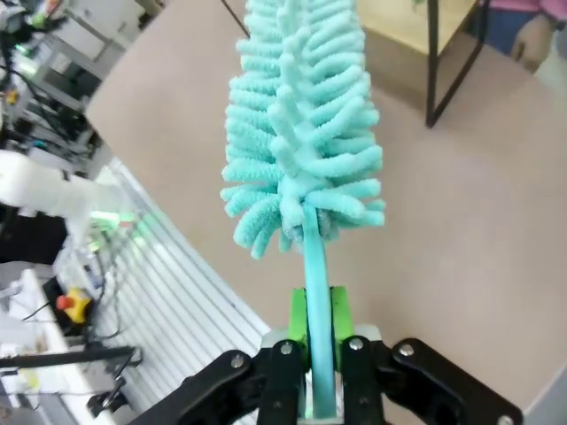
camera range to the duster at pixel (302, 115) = 5.4 in.
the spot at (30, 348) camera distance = 25.9 in.
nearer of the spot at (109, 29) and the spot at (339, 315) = The spot at (339, 315).
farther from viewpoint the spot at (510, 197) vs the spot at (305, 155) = The spot at (510, 197).
